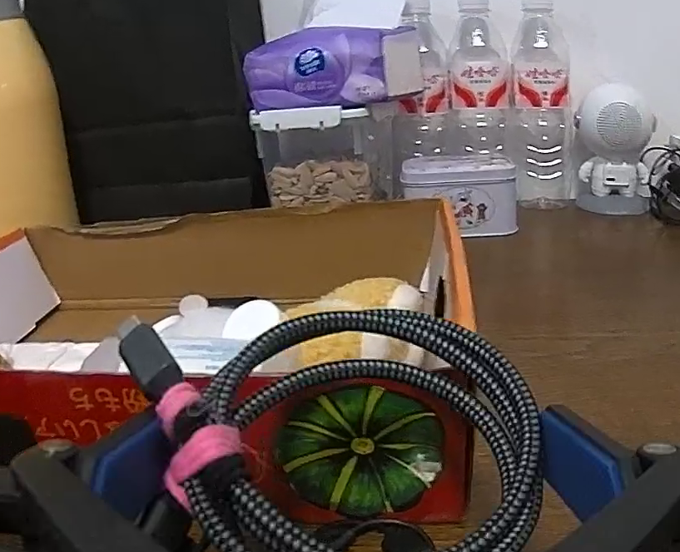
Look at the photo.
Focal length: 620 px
Is the separation between pixel (236, 202) and the camera under 100 cm?
A: No
B: Yes
Answer: B
Is the separation between pixel (105, 32) and the camera under 40 cm?
A: No
B: Yes
Answer: A
Is the separation between pixel (51, 290) and the camera under 80 cm?
A: Yes
B: No
Answer: A
Is the separation between pixel (112, 125) and the camera under 80 cm?
A: Yes
B: No
Answer: A
